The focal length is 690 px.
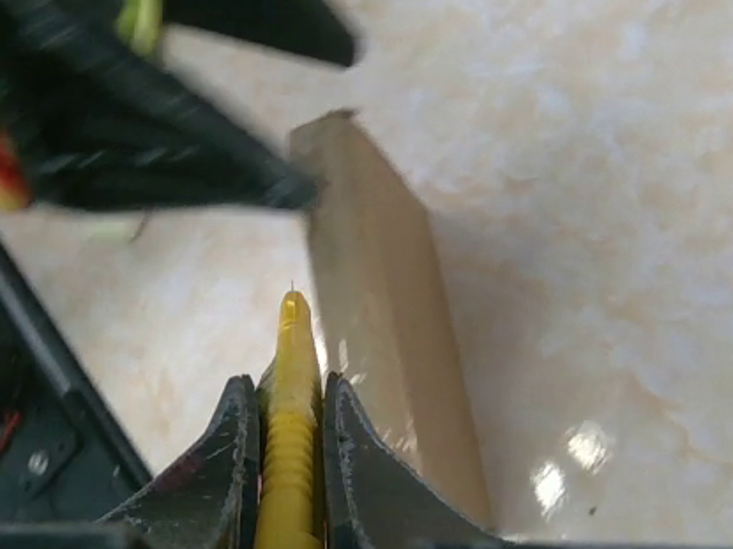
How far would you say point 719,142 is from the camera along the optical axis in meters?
0.392

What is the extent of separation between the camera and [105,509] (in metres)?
0.471

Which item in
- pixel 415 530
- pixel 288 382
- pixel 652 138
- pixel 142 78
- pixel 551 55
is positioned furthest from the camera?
pixel 551 55

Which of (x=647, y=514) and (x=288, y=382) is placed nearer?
(x=288, y=382)

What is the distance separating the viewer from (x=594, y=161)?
41.5cm

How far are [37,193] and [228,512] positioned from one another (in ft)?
0.495

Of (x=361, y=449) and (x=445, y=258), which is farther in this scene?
(x=445, y=258)

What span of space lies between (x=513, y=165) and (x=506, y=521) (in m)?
0.210

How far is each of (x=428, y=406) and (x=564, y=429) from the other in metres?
0.107

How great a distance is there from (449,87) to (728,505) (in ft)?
0.961

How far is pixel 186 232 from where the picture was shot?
20.43 inches

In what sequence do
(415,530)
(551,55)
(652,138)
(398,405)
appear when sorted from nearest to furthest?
(415,530), (398,405), (652,138), (551,55)

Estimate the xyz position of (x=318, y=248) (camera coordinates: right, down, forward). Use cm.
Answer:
(-2.2, -1.2, 31.2)

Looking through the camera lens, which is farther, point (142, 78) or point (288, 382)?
point (142, 78)

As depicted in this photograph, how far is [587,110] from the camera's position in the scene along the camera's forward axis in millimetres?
426

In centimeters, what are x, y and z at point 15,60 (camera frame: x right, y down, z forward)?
(-8.7, -5.3, 16.6)

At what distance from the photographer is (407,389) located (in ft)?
0.928

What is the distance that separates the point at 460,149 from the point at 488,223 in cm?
5.5

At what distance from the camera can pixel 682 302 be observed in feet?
1.231

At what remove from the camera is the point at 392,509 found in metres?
0.081

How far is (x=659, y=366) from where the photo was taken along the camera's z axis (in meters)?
0.370

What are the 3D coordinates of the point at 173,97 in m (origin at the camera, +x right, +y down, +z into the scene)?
(-0.050, -0.046, 0.178)

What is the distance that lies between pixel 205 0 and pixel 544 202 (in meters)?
0.245
